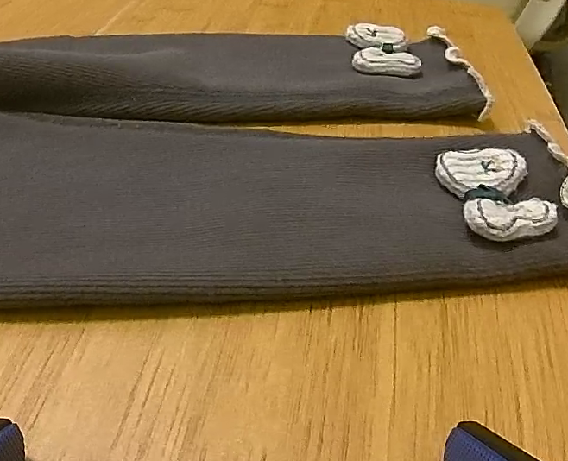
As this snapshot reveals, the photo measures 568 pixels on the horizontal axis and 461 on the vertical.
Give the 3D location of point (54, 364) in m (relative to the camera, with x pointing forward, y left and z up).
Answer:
(0.161, 0.061, -0.035)

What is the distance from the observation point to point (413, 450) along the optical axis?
0.147m

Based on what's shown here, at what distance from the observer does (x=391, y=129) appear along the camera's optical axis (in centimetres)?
27.4

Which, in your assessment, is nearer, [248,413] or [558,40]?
[248,413]

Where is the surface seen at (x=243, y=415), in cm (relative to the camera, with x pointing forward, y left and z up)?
(15.3, 0.9, -4.5)

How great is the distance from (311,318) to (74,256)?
7.3 cm

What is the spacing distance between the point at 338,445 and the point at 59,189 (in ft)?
0.428

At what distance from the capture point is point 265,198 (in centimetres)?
21.4

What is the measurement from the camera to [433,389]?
16.2cm

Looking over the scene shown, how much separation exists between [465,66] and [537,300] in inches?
5.73

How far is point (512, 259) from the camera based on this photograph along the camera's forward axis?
195mm

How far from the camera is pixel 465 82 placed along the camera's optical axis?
11.29 inches

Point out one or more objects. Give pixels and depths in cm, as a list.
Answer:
- table (225, 371): 16.4 cm

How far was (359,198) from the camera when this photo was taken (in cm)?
21.8

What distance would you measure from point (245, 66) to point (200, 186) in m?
0.099

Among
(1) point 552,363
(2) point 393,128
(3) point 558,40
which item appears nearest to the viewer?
(1) point 552,363

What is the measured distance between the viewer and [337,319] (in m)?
0.181

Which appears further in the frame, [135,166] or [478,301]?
[135,166]
